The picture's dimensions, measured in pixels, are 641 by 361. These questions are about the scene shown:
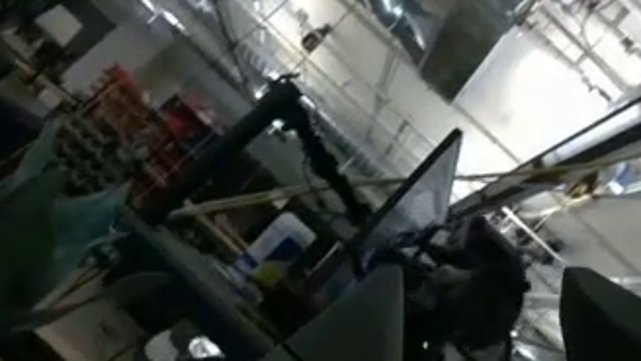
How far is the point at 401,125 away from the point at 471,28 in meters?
1.801

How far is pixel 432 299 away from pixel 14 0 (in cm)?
467.3

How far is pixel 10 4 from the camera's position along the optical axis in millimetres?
4595

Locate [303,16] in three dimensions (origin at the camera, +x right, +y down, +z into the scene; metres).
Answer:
(-0.115, -1.334, 5.243)

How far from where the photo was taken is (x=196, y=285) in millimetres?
1240

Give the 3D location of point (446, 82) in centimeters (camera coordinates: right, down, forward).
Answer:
(86.6, -66.8, 425.5)

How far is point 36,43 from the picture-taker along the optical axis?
479.4cm

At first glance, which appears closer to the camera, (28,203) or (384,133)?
(28,203)

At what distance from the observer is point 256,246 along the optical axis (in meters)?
1.743

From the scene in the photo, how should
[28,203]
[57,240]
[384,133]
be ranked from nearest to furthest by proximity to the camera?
[28,203] → [57,240] → [384,133]

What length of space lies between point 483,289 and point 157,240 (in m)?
0.872

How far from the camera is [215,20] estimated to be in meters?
5.429

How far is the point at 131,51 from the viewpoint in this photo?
5.292m

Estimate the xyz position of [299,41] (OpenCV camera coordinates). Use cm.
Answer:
(-14.7, -113.7, 529.7)

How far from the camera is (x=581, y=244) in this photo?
489.1 centimetres

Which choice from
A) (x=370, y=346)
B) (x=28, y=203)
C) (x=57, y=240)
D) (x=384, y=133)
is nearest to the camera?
(x=370, y=346)

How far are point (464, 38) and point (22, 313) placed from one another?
3.495m

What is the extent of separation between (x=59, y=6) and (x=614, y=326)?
5.238 metres

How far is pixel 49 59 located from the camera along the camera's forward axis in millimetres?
4833

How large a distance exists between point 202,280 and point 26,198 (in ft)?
2.783

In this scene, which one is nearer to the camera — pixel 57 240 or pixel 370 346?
pixel 370 346

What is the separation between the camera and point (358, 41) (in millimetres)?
5038

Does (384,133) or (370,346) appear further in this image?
(384,133)
